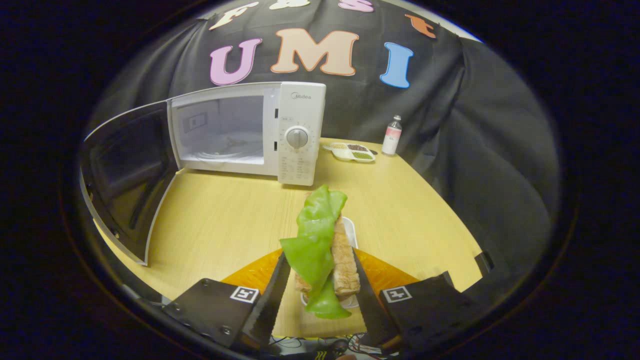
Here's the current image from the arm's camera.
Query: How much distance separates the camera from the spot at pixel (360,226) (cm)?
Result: 29.4 cm or so.
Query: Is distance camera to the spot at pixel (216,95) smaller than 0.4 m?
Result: yes
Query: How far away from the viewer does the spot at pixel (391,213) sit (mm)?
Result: 334 mm or so.
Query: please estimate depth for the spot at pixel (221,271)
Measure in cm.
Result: Around 17.0 cm.
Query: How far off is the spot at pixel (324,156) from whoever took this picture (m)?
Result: Maybe 0.543 m.
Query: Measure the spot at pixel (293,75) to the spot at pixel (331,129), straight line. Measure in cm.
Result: Approximately 34.0 cm.
